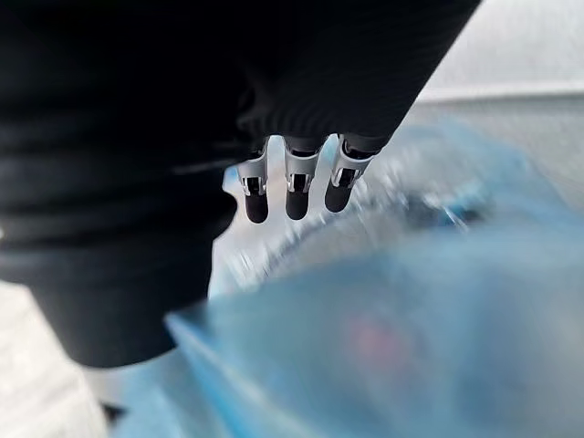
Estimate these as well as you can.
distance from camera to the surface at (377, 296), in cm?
17.3
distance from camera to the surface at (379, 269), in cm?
18.5
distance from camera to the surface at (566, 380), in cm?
12.0
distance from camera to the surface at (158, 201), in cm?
5.4
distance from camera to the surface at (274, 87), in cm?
4.6
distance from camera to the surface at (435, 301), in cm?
15.9
